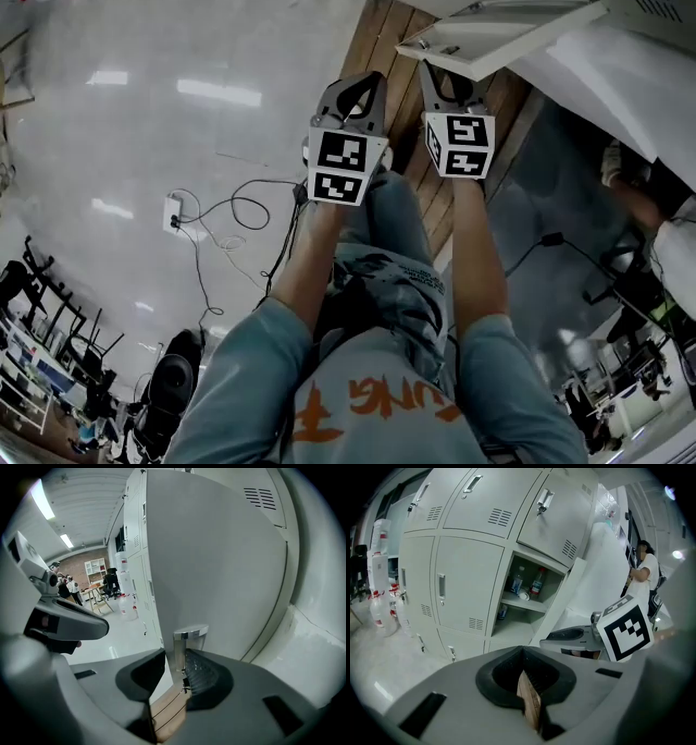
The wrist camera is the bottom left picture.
Which is closest to the camera between the point at (x=132, y=613) and the point at (x=118, y=550)?
A. the point at (x=132, y=613) B. the point at (x=118, y=550)
A
Do you think the point at (x=129, y=641) or the point at (x=122, y=631) is closer to the camera?
A. the point at (x=129, y=641) B. the point at (x=122, y=631)
A
Can you tell me whether the point at (x=109, y=610) or the point at (x=148, y=646) is closer to the camera?
A. the point at (x=109, y=610) B. the point at (x=148, y=646)
B
What's the z-distance of the point at (x=109, y=622) from the camera?
A. 1.58 metres B. 1.09 metres C. 0.75 metres
A
Estimate the true distance between the point at (x=109, y=622) and the point at (x=122, y=631).
A. 1.24 metres B. 0.63 metres
B
How much distance lies between the point at (x=148, y=646) and the point at (x=109, y=610), point to point?
A. 2.03 metres B. 1.18 metres
A
How far is the point at (x=118, y=550) from the point at (x=132, y=613)?
A. 2.12 metres B. 4.99 metres C. 7.66 metres D. 3.25 metres
D
